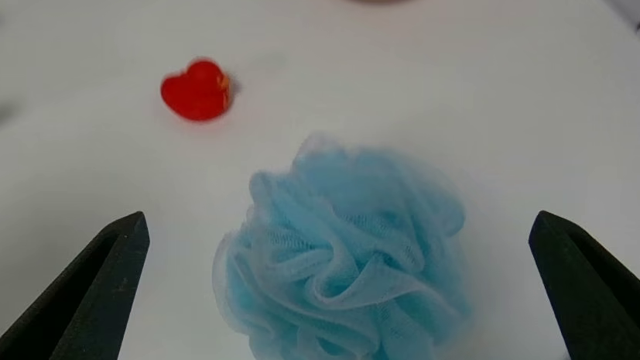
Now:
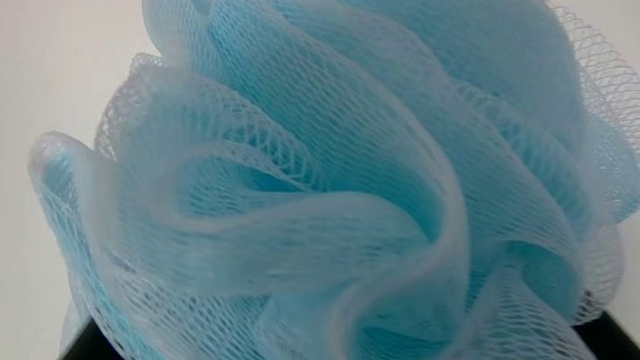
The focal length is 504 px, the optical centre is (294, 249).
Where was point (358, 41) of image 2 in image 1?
[334, 175]
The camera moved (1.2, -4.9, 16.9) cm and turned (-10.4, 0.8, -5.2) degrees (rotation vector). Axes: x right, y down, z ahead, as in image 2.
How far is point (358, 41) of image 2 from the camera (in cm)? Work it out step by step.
Same point in image 1: (334, 175)
Lens distortion: small
Without the rotation = (334, 175) rotated by (10.4, -0.8, 5.2) degrees = (340, 82)
Disparity in y = 82 - 41 = 41 px
Pixels from centre = 82 - 249 = -167 px
Depth = (focal length * move down - pixels from centre * move ahead) / disparity = (504 * (-4.9) - (-167) * 16.9) / 41 = (-2469.6 - (-2822.3)) / 41 = 352.7 / 41 = 8.6 cm
